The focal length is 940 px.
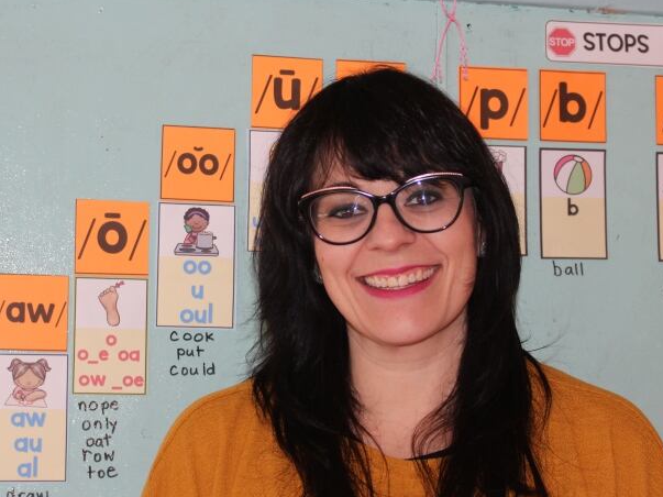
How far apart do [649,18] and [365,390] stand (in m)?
0.75

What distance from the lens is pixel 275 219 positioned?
3.91 ft

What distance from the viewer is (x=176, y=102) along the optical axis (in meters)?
1.36

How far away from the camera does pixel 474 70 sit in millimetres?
1424

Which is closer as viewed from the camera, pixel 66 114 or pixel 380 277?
pixel 380 277

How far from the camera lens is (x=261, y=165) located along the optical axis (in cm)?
137

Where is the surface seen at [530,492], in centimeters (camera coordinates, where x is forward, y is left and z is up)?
(110, -23, -29)

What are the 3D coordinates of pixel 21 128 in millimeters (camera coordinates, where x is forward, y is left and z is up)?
(1320, 429, 166)

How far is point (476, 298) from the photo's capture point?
1.20 meters

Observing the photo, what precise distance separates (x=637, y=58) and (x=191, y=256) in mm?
746

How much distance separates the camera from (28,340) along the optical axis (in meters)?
1.30

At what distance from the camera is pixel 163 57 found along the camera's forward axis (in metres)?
1.36

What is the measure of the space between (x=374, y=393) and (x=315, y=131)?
13.3 inches

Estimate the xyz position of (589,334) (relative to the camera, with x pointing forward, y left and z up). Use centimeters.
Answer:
(141, -39, -13)

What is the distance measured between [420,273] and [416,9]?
1.64 feet

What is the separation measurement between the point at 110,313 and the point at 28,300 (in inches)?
4.4

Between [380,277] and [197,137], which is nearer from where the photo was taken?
[380,277]

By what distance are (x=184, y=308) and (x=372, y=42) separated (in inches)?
18.9

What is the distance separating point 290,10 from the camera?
54.6 inches

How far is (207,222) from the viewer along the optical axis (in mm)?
1353
